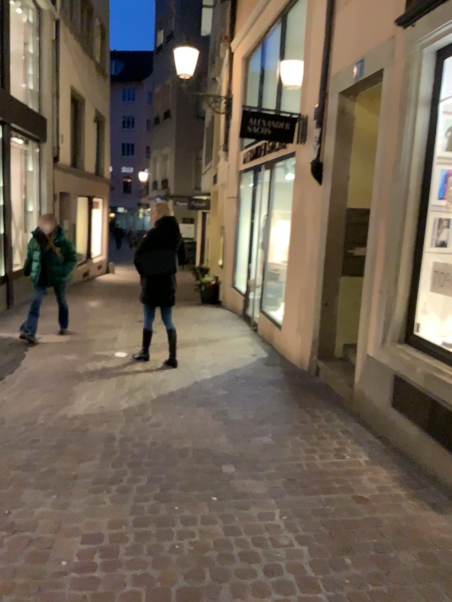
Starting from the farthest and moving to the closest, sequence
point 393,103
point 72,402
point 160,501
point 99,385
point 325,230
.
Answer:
point 325,230, point 99,385, point 72,402, point 393,103, point 160,501

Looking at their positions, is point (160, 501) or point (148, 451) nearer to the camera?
point (160, 501)

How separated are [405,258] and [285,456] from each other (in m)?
1.60

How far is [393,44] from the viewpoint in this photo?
3.54 meters

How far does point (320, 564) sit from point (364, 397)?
1.91m

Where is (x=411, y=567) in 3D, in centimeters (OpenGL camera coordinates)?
(79, -115, -213)

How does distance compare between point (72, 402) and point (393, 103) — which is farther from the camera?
point (72, 402)

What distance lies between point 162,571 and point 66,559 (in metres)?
0.42

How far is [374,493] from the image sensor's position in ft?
9.02

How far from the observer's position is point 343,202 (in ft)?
16.1

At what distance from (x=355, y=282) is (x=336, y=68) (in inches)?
79.2

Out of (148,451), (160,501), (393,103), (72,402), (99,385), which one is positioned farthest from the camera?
(99,385)

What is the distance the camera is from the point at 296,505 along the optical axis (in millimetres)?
2604

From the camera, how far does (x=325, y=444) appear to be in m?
3.41

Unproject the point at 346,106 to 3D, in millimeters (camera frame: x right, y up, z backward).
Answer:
(1122, 1751, -4672)

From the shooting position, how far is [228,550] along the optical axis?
7.27ft

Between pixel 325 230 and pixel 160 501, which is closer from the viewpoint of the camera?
pixel 160 501

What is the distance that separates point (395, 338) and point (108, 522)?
2.32 m

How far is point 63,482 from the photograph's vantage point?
276 centimetres

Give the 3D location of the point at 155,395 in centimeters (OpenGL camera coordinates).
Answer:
(-61, -88, -438)

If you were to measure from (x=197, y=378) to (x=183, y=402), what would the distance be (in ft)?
2.35

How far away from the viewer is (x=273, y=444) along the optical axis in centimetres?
340

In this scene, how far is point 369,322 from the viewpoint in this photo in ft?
12.8
